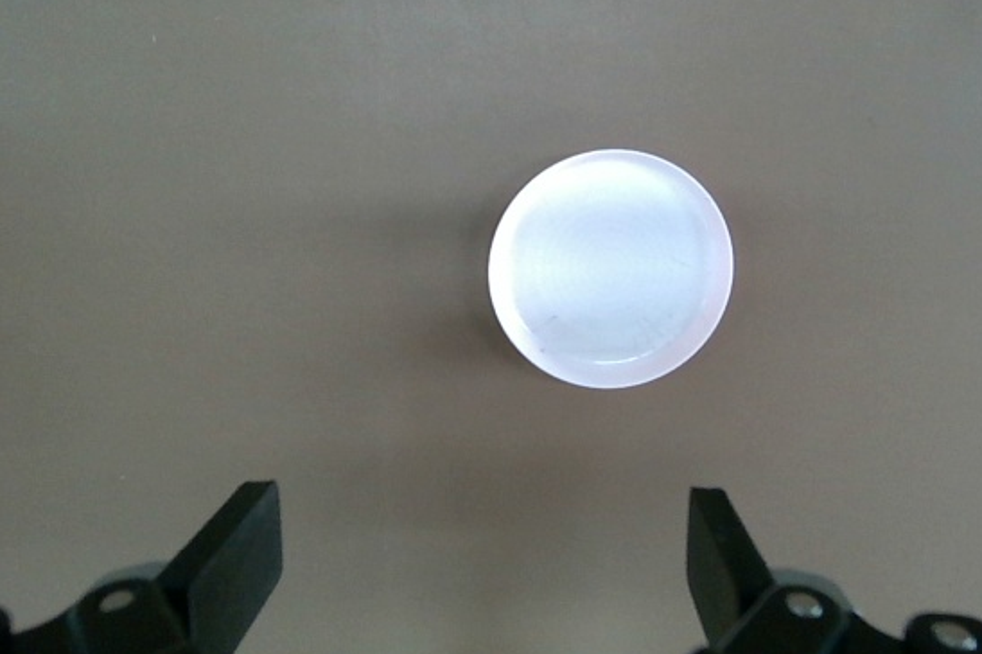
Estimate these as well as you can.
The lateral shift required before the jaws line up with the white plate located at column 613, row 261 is 2.9 in right.
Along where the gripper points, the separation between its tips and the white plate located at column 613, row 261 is 14.9 in.
